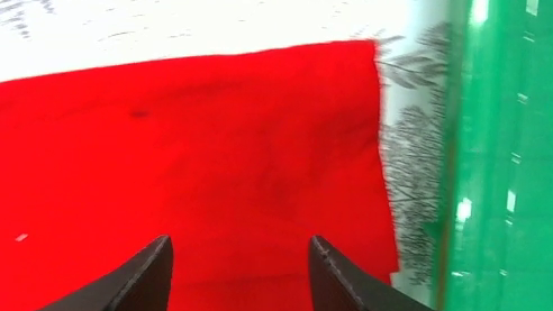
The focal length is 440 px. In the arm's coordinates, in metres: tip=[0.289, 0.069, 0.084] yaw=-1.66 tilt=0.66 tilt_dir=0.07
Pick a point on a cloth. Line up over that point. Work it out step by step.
Cloth: at (26, 184)
Where the gripper would land: (258, 195)
Offset right in the image ≈ -0.122 m
Offset up in the image ≈ 0.002 m
Image right, in the arm's axes = (cos(yaw), sin(yaw)) = (cos(-1.66), sin(-1.66)) = (-0.089, -0.996)
Image up, in the arm's axes = (-sin(yaw), cos(yaw)) = (0.996, -0.089)
Move = offset right × image right + offset up × image up = -0.122 × (-0.089, -0.996) + 0.002 × (0.996, -0.089) = (0.013, 0.121) m
New position = tip + move = (0.289, 0.069) + (0.013, 0.121) = (0.302, 0.190) m
Distance to move = √(0.013² + 0.121²) = 0.122 m
Lined up to begin with (within 0.02 m)? 0.122 ≥ 0.02, so no
